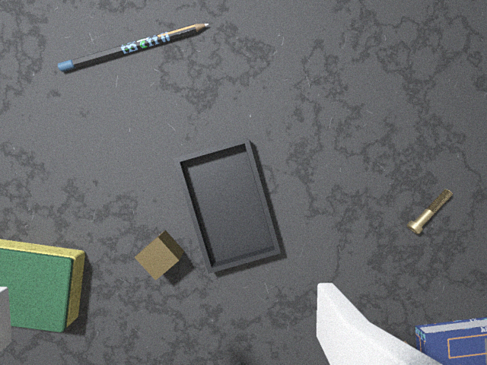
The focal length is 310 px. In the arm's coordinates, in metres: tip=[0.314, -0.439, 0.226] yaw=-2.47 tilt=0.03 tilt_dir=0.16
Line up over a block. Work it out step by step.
Block: pixel (160, 255)
Where the gripper would land: (210, 219)
Error right in the picture ≈ -0.041 m
Error up in the picture ≈ -0.025 m
Picture right, in the arm's axes = (cos(yaw), sin(yaw)) = (cos(-2.47), sin(-2.47)) = (-0.783, -0.622)
Picture up, in the arm's axes = (-sin(yaw), cos(yaw)) = (0.622, -0.783)
Move = error right × picture right + error up × picture up = -0.041 × (-0.783, -0.622) + (-0.025) × (0.622, -0.783) = (0.017, 0.045) m
Target = tip + move = (0.314, -0.439) + (0.017, 0.045) = (0.331, -0.394) m
Distance to move = √(0.017² + 0.045²) = 0.048 m
Lined up already (within 0.02 m)? 0.048 ≥ 0.02, so no
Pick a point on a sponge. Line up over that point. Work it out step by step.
Sponge: pixel (41, 284)
Where the gripper would land: (210, 219)
Error right in the picture ≈ -0.139 m
Error up in the picture ≈ -0.050 m
Picture right, in the arm's axes = (cos(yaw), sin(yaw)) = (cos(-2.47), sin(-2.47)) = (-0.783, -0.622)
Picture up, in the arm's axes = (-sin(yaw), cos(yaw)) = (0.622, -0.783)
Move = error right × picture right + error up × picture up = -0.139 × (-0.783, -0.622) + (-0.050) × (0.622, -0.783) = (0.078, 0.126) m
Target = tip + move = (0.314, -0.439) + (0.078, 0.126) = (0.392, -0.313) m
Distance to move = √(0.078² + 0.126²) = 0.148 m
Lined up already (within 0.02 m)? 0.148 ≥ 0.02, so no
